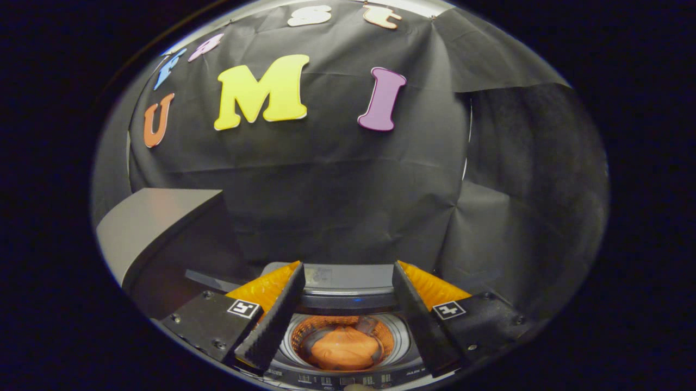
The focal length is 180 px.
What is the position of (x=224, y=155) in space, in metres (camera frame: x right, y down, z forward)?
(-0.494, -0.189, 0.517)

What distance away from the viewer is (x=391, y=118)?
0.59 meters

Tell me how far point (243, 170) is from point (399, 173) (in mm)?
619

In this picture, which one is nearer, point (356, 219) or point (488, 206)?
point (488, 206)

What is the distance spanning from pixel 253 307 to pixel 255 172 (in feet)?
2.08

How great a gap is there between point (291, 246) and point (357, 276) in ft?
1.76

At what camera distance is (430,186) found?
63.9cm

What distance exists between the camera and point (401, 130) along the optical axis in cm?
60.9

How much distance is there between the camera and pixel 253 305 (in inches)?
2.54

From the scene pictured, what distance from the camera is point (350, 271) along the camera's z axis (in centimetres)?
36.9

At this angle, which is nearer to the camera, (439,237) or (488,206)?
(488,206)

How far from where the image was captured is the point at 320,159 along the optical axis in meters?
0.62

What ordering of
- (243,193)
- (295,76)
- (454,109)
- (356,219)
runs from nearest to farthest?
(295,76) < (454,109) < (243,193) < (356,219)

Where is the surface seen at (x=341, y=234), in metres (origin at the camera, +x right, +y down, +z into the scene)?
(-0.055, 0.197, 0.806)

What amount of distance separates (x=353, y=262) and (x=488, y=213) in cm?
71.0

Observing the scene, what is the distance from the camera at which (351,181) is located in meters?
0.69

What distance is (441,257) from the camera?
68.9 centimetres

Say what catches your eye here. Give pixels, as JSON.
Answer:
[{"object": "grey slab", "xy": [147, 222]}, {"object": "drum", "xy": [387, 332]}, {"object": "orange garment", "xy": [342, 347]}]
